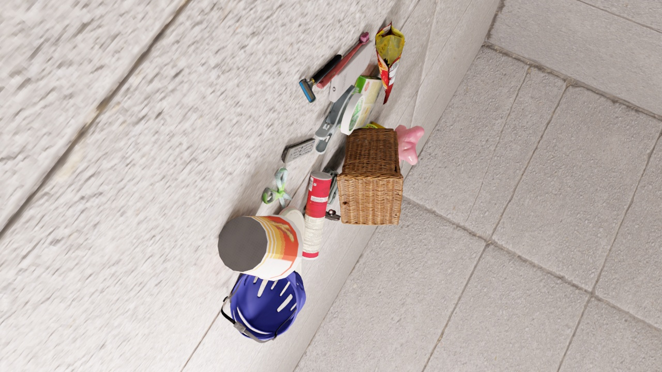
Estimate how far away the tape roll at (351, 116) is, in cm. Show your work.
Edges: (360, 94), (344, 133)
Real size across the view ≈ 9.5 cm
Size in the image = √((360 − 344)² + (133 − 94)²) = 42 px
Focal length ≈ 470 px
Distance from the camera = focal length × real size / size in the image = 470 × 9.5 / 42 = 106.3 cm
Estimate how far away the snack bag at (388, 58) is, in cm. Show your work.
Edges: (387, 25), (386, 102)
Real size across the view ≈ 18.4 cm
Size in the image = √((387 − 386)² + (102 − 25)²) = 77 px
Distance from the camera = focal length × real size / size in the image = 470 × 18.4 / 77 = 112.3 cm
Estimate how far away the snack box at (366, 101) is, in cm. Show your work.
Edges: (371, 76), (349, 131)
Real size across the view ≈ 14.6 cm
Size in the image = √((371 − 349)² + (131 − 76)²) = 59 px
Distance from the camera = focal length × real size / size in the image = 470 × 14.6 / 59 = 116.3 cm
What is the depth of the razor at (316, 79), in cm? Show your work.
Edges: (340, 54), (308, 102)
Real size across the view ≈ 10.2 cm
Size in the image = √((340 − 308)² + (102 − 54)²) = 58 px
Distance from the camera = focal length × real size / size in the image = 470 × 10.2 / 58 = 82.7 cm
